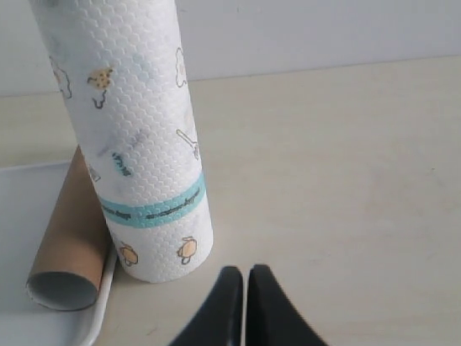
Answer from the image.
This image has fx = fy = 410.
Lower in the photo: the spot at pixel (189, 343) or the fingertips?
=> the spot at pixel (189, 343)
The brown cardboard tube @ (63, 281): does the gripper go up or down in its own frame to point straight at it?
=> down
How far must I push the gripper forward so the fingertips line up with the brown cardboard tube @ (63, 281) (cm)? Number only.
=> 18.9
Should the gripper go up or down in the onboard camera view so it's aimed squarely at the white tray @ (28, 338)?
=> down
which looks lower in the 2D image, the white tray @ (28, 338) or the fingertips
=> the white tray @ (28, 338)
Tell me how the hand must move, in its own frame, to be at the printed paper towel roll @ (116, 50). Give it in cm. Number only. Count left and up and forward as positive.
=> [7.1, 6.1, 14.1]
